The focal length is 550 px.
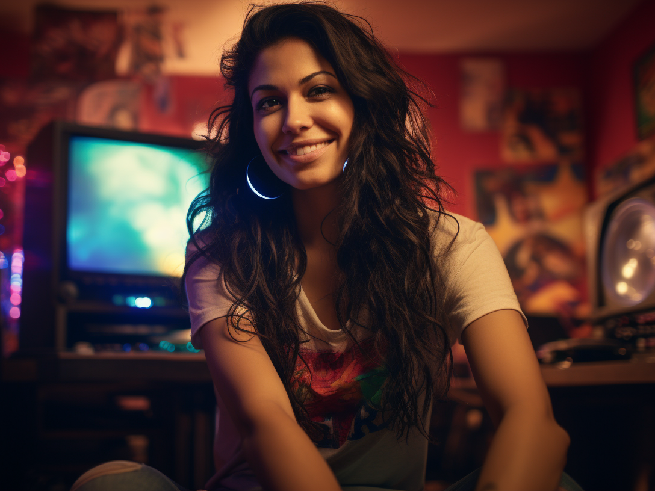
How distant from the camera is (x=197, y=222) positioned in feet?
6.11

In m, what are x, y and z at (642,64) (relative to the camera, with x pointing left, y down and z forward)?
(-1.61, -0.93, 2.87)

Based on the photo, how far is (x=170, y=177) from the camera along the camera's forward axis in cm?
179

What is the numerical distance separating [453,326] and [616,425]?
3.16 ft

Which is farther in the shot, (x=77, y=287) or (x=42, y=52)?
(x=42, y=52)

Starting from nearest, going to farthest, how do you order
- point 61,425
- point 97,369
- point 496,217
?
point 97,369
point 61,425
point 496,217

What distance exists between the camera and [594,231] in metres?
1.93

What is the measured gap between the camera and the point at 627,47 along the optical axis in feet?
9.91

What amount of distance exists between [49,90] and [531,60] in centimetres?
290

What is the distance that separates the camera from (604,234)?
1845 mm

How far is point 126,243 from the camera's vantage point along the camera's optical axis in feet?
5.56

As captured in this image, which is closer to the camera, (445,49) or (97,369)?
(97,369)

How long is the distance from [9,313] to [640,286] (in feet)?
8.65

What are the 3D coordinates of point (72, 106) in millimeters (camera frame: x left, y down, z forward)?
(1490, -814, 3183)

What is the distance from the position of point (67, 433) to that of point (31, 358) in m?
0.26

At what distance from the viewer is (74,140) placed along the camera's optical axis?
166 cm

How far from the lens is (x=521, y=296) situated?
3.18 m

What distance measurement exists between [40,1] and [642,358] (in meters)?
3.32

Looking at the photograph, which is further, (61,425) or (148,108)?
(148,108)

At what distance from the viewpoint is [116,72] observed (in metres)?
3.25

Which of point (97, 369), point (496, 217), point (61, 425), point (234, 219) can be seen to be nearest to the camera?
point (234, 219)

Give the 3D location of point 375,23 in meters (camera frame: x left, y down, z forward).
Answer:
(-0.25, -1.15, 2.87)

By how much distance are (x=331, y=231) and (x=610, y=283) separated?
1.20m
